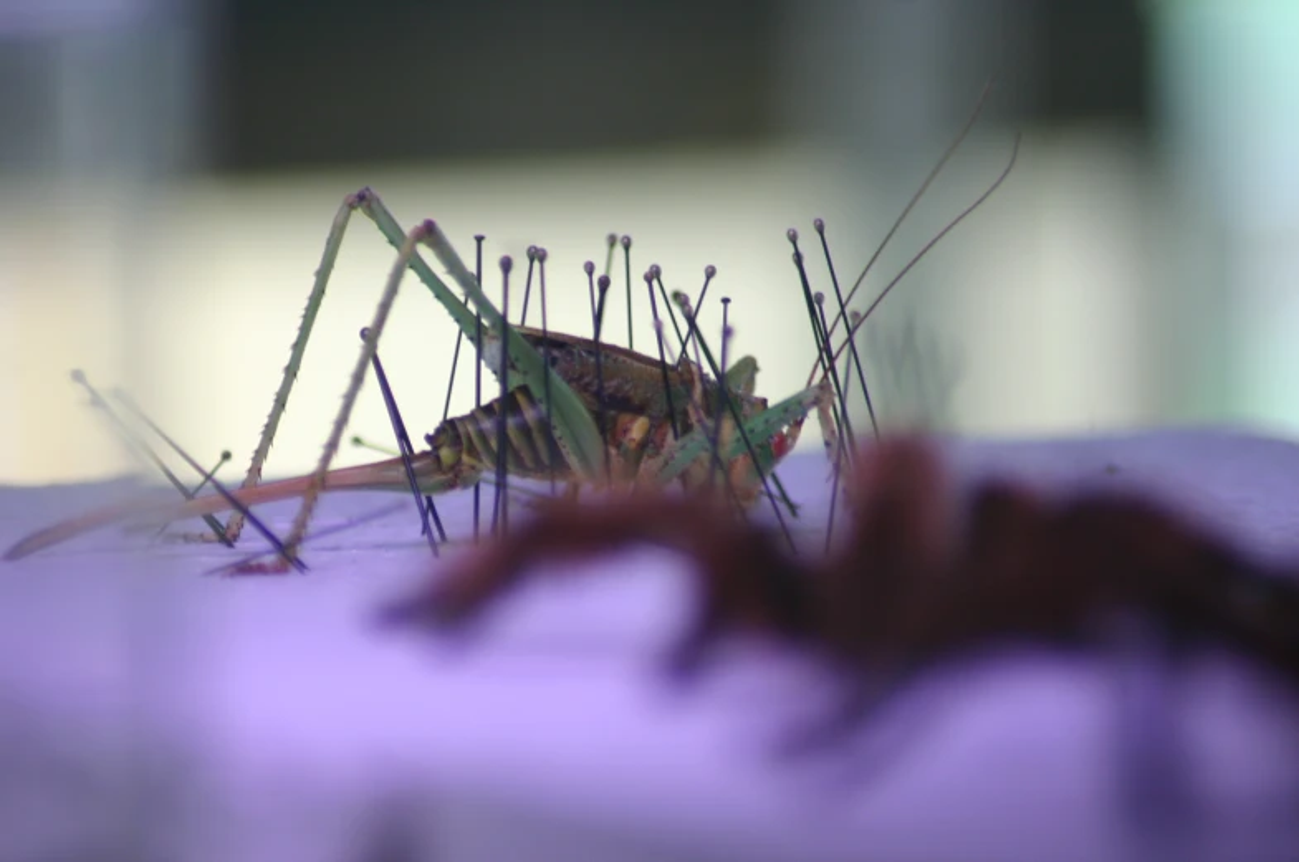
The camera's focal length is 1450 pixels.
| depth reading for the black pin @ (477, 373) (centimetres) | 13 |
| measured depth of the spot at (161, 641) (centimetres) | 8 |
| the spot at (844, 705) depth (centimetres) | 7 |
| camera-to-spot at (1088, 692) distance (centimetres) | 7 |
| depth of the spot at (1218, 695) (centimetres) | 7 |
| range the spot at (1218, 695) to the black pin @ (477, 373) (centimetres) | 7 |
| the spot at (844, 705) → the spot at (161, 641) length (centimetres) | 4 |
